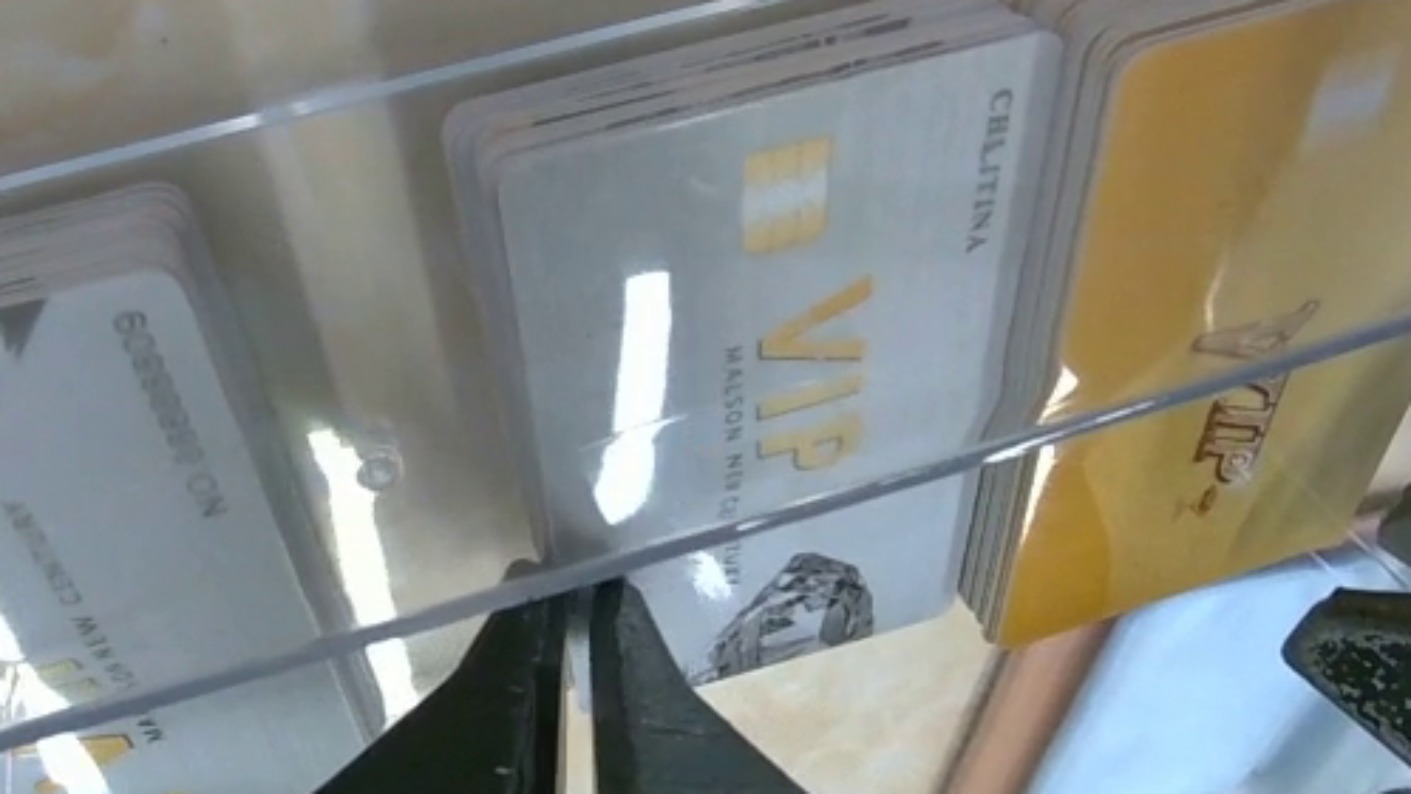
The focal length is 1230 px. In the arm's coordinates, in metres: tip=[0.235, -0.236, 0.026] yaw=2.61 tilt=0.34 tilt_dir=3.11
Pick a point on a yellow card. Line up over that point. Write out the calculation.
Yellow card: pixel (1327, 129)
Where the gripper would land: (543, 537)
Offset right in the picture ≈ 0.070 m
Offset up in the picture ≈ 0.061 m
Picture right, in the arm's axes = (cos(yaw), sin(yaw)) = (cos(2.61), sin(2.61)) = (-0.862, 0.507)
Picture up, in the arm's axes = (-sin(yaw), cos(yaw)) = (-0.507, -0.862)
Move = offset right × picture right + offset up × picture up = 0.070 × (-0.862, 0.507) + 0.061 × (-0.507, -0.862) = (-0.091, -0.017) m
New position = tip + move = (0.235, -0.236) + (-0.091, -0.017) = (0.144, -0.253) m
Distance to move = √((-0.091)² + (-0.017)²) = 0.093 m
Lined up before moving (within 0.02 m)? 0.093 ≥ 0.02, so no
